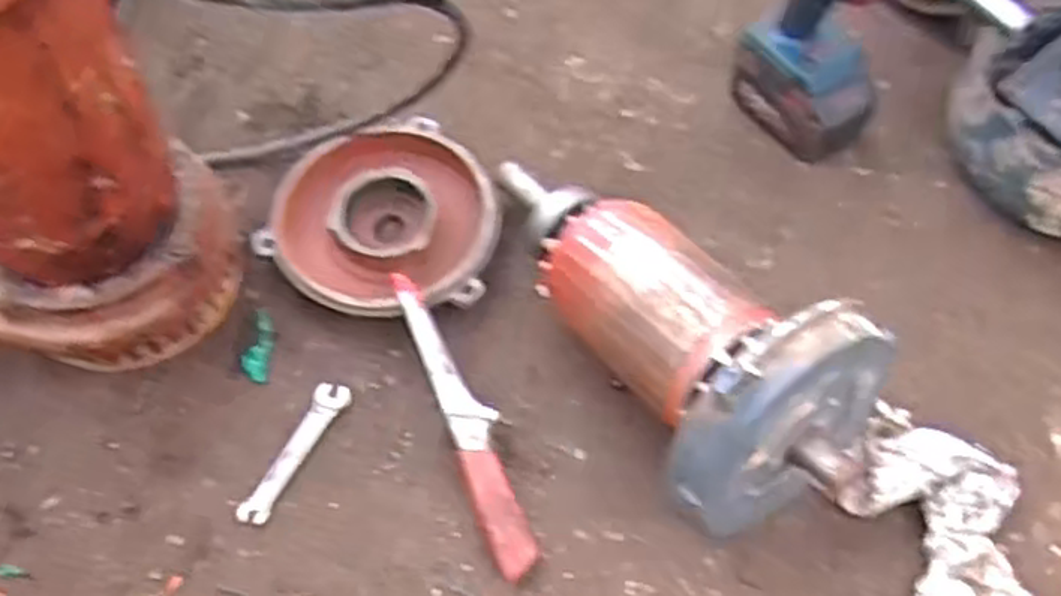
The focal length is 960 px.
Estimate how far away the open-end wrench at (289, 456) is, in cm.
71.6
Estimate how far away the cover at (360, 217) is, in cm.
79.3
